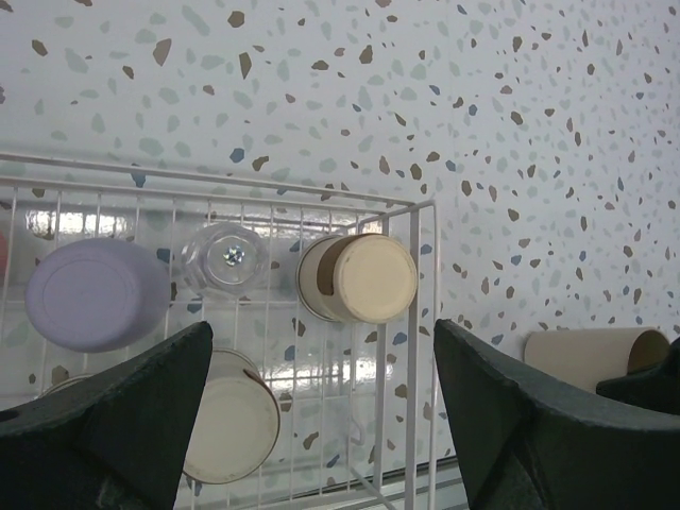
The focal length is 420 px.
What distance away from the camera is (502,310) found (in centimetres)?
50.3

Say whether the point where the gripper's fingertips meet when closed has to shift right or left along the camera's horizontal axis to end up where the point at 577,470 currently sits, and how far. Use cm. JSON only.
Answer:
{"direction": "right", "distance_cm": 4.2}

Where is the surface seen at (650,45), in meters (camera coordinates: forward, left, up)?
(0.654, -0.485, 0.340)

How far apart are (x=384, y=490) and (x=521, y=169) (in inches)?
16.26

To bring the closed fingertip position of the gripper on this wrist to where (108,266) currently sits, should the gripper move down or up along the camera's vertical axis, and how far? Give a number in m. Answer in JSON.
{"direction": "up", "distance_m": 0.020}

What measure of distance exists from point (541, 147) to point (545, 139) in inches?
0.54

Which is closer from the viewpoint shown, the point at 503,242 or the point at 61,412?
the point at 61,412

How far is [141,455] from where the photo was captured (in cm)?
9.4

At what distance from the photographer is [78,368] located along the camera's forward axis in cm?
33.1

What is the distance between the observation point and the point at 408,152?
18.32 inches

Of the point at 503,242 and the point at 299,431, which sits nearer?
the point at 299,431

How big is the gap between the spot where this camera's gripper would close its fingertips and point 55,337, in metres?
0.146

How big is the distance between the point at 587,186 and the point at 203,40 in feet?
1.702

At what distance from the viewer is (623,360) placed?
38.4 centimetres

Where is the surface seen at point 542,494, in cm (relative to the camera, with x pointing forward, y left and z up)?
(7.0, -3.4, -4.1)

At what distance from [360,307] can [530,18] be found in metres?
0.506

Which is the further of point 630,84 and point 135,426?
point 630,84

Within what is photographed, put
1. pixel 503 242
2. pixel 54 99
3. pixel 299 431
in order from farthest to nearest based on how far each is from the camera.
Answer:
pixel 503 242 → pixel 299 431 → pixel 54 99

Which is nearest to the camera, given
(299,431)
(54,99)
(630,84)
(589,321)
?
(54,99)

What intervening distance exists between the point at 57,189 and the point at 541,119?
21.81 inches

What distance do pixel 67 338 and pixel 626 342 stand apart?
1.471ft

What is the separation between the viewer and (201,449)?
0.795ft

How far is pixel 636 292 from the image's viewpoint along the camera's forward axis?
23.78 inches

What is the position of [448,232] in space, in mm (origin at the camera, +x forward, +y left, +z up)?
(479, -118, 30)

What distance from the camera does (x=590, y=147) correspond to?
58.4 cm

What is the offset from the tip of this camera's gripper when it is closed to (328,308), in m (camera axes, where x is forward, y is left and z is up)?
(0.168, 0.005, -0.014)

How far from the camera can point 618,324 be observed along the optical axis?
1.917ft
